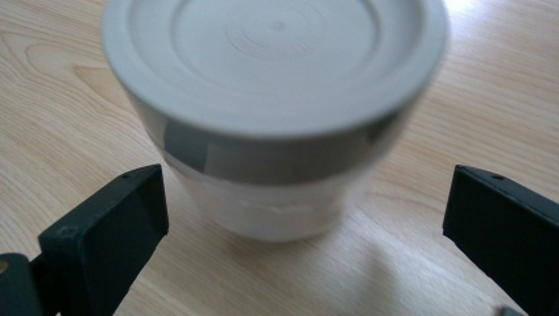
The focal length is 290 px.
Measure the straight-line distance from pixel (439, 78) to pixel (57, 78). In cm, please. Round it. Approximately 23 cm.
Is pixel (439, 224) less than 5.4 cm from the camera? no
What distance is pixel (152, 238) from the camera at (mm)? It's 79 mm away.
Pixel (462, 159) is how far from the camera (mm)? It's about 144 mm away.
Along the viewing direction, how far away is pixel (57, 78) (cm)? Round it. Maybe 17 cm.
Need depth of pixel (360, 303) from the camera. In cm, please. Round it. Pixel (360, 303) sits about 11 cm away.
